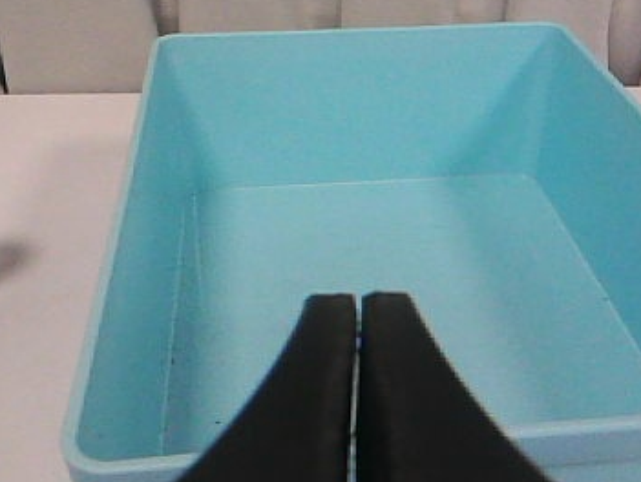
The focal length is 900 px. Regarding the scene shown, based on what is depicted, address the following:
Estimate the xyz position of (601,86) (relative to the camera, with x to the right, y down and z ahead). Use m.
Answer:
(0.146, -0.079, 0.456)

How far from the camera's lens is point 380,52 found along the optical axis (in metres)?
0.519

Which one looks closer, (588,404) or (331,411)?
(331,411)

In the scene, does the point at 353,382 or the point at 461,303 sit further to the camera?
the point at 461,303

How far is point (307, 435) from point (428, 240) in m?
0.440

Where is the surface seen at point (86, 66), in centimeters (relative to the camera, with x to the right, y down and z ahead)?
(-17.4, -13.0, 66.8)

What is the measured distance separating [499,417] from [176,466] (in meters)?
0.195

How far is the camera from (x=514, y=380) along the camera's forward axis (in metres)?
0.423

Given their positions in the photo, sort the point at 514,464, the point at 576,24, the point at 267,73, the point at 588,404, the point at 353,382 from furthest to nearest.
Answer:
the point at 576,24 → the point at 267,73 → the point at 588,404 → the point at 353,382 → the point at 514,464

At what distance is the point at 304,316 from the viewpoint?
0.108m

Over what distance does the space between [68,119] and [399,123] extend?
25.1 centimetres

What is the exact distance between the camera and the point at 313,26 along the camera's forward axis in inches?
26.03

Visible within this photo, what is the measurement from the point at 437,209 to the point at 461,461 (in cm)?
47.1

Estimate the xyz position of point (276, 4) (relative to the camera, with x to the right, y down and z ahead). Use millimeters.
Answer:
(-32, -170, 637)

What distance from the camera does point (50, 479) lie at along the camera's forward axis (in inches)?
15.00

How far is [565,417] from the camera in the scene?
40.4 centimetres

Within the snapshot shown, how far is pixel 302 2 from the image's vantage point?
0.645 metres

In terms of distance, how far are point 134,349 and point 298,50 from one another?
23.2cm

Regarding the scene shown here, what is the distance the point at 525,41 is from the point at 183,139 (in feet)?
0.687

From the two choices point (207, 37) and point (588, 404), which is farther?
point (207, 37)

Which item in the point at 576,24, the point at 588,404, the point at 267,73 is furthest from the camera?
the point at 576,24

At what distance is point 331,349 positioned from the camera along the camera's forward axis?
9.7cm

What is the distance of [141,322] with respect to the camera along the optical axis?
363mm
